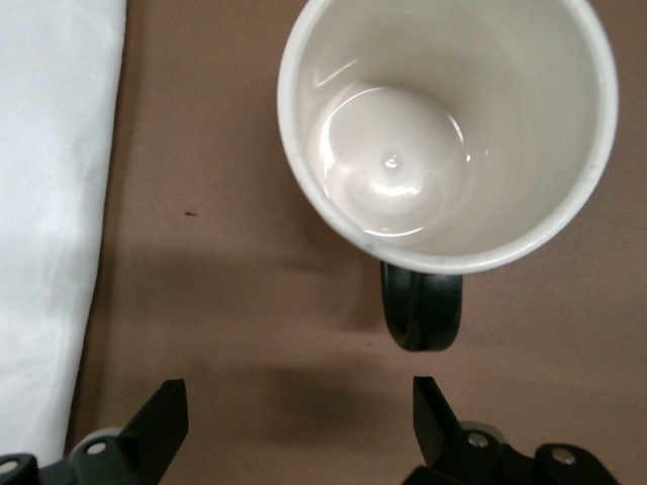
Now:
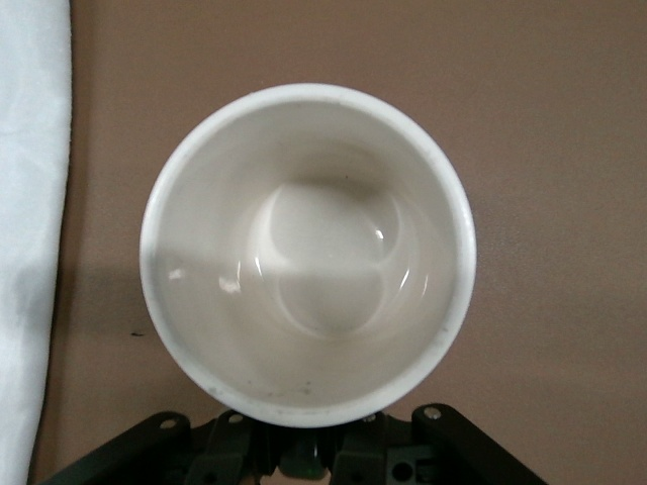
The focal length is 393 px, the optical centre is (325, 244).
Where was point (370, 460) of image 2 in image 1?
on the gripper
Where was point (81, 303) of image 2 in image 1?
[135, 178]
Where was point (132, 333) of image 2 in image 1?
[186, 213]
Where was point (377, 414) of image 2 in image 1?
on the gripper
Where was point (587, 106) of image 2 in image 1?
out of view
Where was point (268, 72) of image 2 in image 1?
out of view
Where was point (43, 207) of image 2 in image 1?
[100, 73]
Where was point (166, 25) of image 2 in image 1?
out of view
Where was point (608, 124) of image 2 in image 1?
out of view
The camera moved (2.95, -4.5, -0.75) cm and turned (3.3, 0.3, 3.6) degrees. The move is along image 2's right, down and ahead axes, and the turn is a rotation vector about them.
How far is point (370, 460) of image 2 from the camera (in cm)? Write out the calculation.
Same point in image 1: it moves with the camera, so can't triangulate
Depth: about 9.9 cm
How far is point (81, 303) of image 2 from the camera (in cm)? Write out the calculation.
Same point in image 1: (135, 178)
Lens distortion: small
Corrected for the turn = (135, 178) rotated by (-3.3, -0.3, -3.6) degrees = (131, 213)
Disparity in y = 213 - 303 = -90 px
Pixels from centre = 213 - 244 = -31 px
Depth = (focal length * move down - pixels from centre * move ahead) / disparity = (393 * (-4.5) - (-31) * (-0.75)) / (-90) = (-1768.5 - 23.25) / (-90) = -1791.75 / (-90) = 19.9 cm
